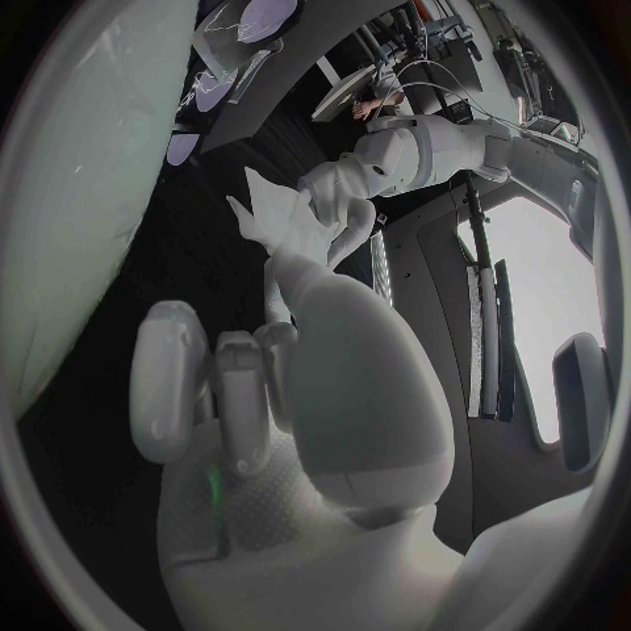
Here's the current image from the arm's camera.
> What's the camera depth reading for point (388, 230)?
A) 4.9 ft
B) 8.2 ft
B
> For the log: distance between point (442, 312) and point (388, 230)?
A) 2.6 ft
B) 5.2 ft
B
> Roughly how far is point (289, 124) from point (400, 266) in the actual scene?
A) 12.6 ft
B) 6.1 ft
B
> How far is point (201, 303) to point (439, 249)?
A) 15.4 ft
B) 7.2 ft
B
> Is point (439, 249) set back farther from the camera than point (201, 303)?
A) Yes
B) No
A
